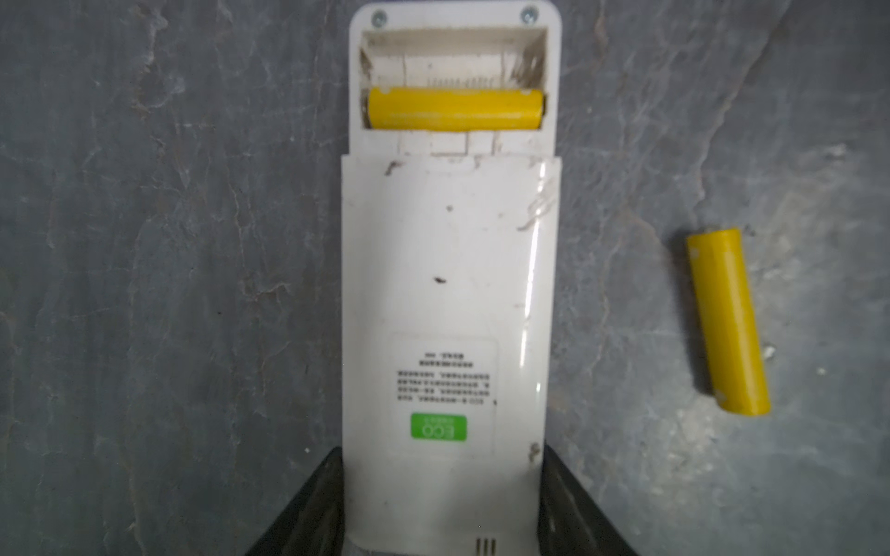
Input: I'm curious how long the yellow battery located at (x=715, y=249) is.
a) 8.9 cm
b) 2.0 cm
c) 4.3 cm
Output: c) 4.3 cm
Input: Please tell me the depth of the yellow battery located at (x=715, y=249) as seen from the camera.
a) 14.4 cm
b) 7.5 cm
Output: b) 7.5 cm
